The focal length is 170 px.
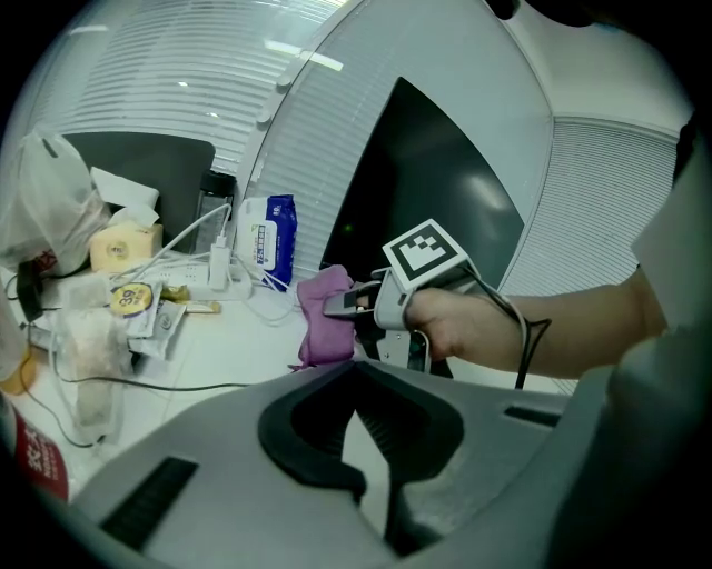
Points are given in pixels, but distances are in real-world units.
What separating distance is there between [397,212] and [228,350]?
0.33 metres

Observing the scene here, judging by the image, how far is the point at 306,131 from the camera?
0.28 m

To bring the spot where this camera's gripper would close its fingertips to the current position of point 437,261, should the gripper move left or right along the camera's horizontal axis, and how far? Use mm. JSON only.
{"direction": "right", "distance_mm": 69}

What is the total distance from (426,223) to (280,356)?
253mm

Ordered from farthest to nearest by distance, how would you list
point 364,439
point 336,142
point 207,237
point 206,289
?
point 336,142 > point 207,237 > point 206,289 > point 364,439

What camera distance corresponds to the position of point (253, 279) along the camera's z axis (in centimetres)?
32.0

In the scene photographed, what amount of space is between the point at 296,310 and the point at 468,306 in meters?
0.28

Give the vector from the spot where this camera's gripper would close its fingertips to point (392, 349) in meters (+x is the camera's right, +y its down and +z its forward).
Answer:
(0.030, 0.015, 0.055)

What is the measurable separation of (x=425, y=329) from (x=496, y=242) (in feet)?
1.44

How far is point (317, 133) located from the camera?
292 mm

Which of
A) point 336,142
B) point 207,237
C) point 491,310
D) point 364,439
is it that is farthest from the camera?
point 336,142

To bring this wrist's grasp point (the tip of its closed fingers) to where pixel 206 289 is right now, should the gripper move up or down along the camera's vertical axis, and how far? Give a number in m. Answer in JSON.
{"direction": "up", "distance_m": 0.044}

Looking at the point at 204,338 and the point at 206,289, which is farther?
the point at 206,289

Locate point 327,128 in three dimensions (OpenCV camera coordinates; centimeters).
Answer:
(-6.3, -34.8, 29.3)

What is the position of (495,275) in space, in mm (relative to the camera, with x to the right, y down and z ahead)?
(458, -28, 457)

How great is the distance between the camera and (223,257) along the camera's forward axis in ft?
0.71

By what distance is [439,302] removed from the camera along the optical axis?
153mm

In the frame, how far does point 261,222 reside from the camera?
0.944 ft

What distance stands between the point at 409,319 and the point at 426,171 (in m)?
0.26

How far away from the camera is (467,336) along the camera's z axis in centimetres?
13.5

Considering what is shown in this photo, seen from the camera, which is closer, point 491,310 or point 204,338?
point 491,310

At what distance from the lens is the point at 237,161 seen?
253 millimetres

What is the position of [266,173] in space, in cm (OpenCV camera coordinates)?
(-18.9, -23.3, 29.5)

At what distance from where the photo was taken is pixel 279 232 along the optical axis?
0.967 ft

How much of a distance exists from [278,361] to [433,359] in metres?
0.19

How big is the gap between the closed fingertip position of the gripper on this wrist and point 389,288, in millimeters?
79
